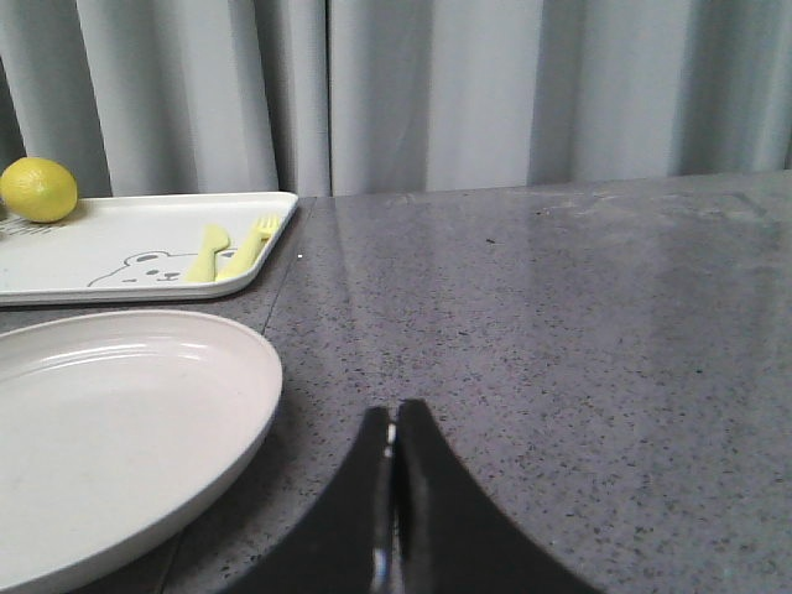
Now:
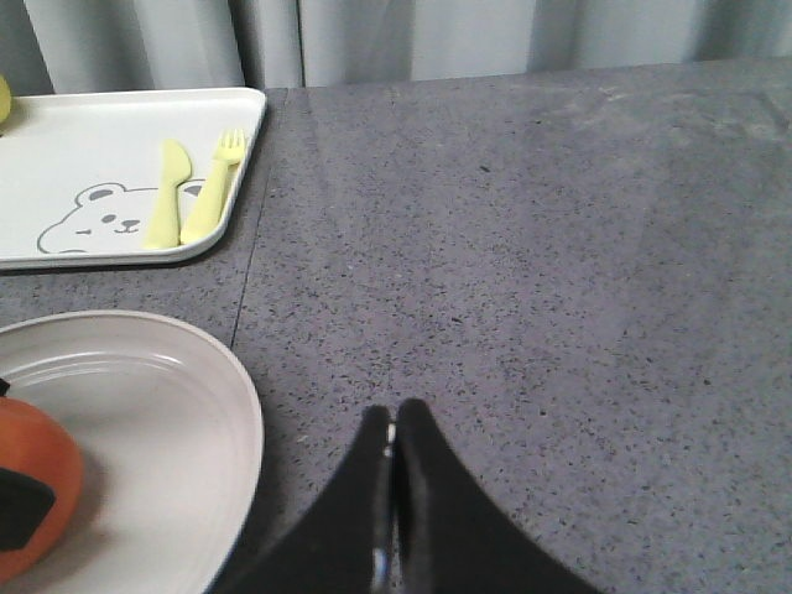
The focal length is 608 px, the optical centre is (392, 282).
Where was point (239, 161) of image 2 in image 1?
[270, 235]
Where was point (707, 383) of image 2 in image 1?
[699, 371]
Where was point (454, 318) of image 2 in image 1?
[461, 332]
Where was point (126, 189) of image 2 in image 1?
[170, 255]
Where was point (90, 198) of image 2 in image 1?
[138, 260]
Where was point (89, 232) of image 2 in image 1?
[134, 280]
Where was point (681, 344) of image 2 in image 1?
[673, 347]
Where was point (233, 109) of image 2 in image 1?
[268, 207]
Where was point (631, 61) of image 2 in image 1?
[621, 177]
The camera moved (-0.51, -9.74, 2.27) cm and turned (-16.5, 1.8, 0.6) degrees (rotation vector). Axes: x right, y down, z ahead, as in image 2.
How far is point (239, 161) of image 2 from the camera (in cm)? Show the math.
Match in image 1: (270, 235)
Lens distortion: small
With the camera's turn undone = (270, 235) rotated by (16.5, -1.8, -0.6) degrees = (239, 50)
Parallax in y = 50 − 161 = -111 px
Pixels from centre = 50 − 282 = -232 px
Depth = (focal length × move down − pixels from centre × move ahead) / parallax = (608 × (-9.74) − (-232) × 2.27) / (-111) = (-5921.92 − (-526.64)) / (-111) = -5395.28 / (-111) = 48.6 cm
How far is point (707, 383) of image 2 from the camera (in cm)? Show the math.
Match in image 1: (699, 371)
Lens distortion: small
With the camera's turn undone = (699, 371) rotated by (16.5, -1.8, -0.6) degrees = (675, 192)
Parallax in y = 192 − 383 = -191 px
Pixels from centre = 192 − 282 = -90 px
Depth = (focal length × move down − pixels from centre × move ahead) / parallax = (608 × (-9.74) − (-90) × 2.27) / (-191) = (-5921.92 − (-204.3)) / (-191) = -5717.62 / (-191) = 29.9 cm
